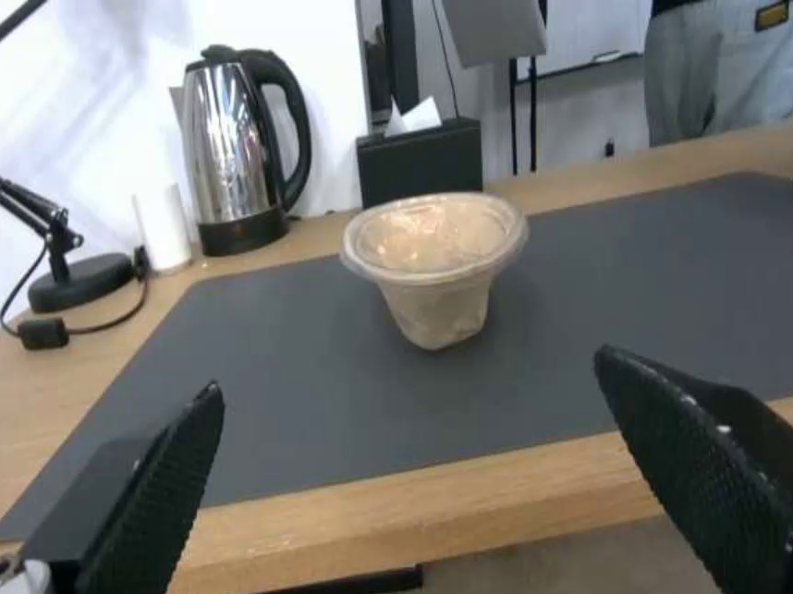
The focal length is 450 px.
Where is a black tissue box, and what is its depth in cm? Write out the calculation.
Pixel: (432, 160)
Edges: (359, 170), (481, 152)
Apparent span = √((481 - 359)² + (170 - 152)²) = 123 px
Physical span ≈ 19.7 cm
Depth = focal length · physical span / apparent span = 450 · 19.7 / 123 = 72.1 cm
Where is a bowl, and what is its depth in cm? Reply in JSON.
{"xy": [434, 250], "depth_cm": 44.4}
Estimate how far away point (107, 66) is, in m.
0.774
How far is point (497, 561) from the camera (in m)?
1.304
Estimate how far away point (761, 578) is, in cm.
7.3
